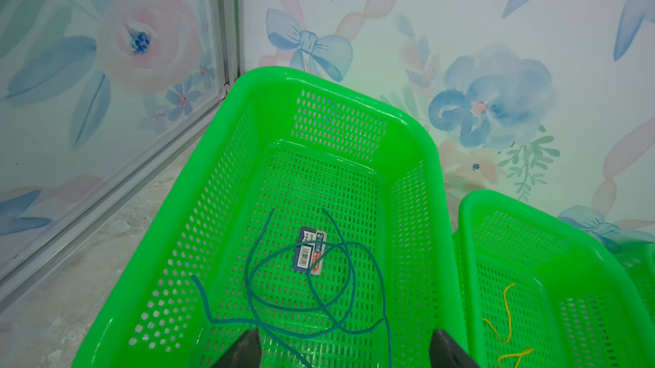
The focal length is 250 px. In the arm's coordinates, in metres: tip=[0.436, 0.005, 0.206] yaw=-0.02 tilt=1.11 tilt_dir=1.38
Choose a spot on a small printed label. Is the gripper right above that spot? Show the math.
Small printed label: at (309, 253)
Going straight down, the gripper lands at: (286, 365)
Gap right in the image ≈ 0.011 m
Gap up in the image ≈ 0.110 m
Image right, in the arm's axes = (cos(yaw), sin(yaw)) = (cos(-0.02), sin(-0.02)) = (1.000, -0.020)
Image up, in the arm's axes = (-sin(yaw), cos(yaw)) = (0.020, 1.000)
Move = gap right × image right + gap up × image up = 0.011 × (1.000, -0.020) + 0.110 × (0.020, 1.000) = (0.013, 0.110) m
New position = tip + move = (0.436, 0.005) + (0.013, 0.110) = (0.449, 0.115) m
Distance to move = √(0.013² + 0.110²) = 0.111 m
Lined up (within 0.02 m)? 0.111 ≥ 0.02, so no
